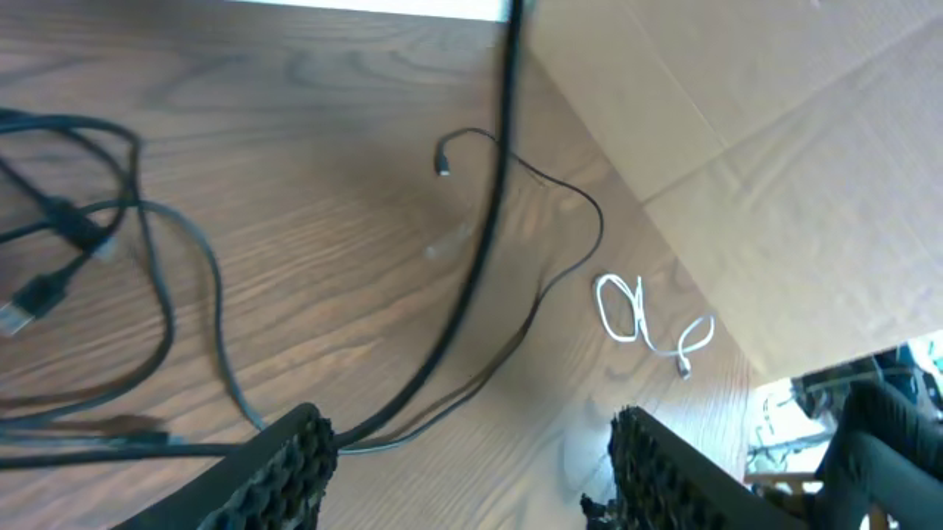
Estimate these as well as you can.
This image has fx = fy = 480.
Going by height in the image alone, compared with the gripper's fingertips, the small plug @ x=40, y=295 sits higher.
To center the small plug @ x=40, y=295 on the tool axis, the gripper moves 24 cm left and 6 cm down.
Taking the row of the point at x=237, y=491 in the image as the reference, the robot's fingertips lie above it.
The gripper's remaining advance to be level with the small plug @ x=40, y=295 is 16 cm.
